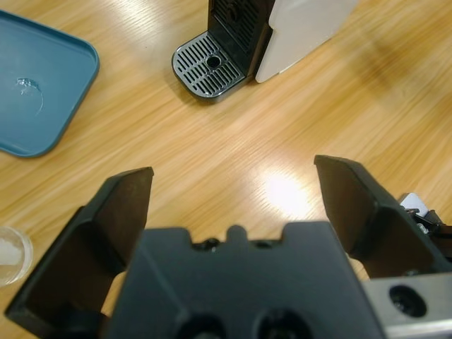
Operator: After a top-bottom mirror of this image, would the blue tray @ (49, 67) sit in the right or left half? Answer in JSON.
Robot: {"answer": "left"}
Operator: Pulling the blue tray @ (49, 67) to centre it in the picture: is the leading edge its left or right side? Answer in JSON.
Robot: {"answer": "right"}
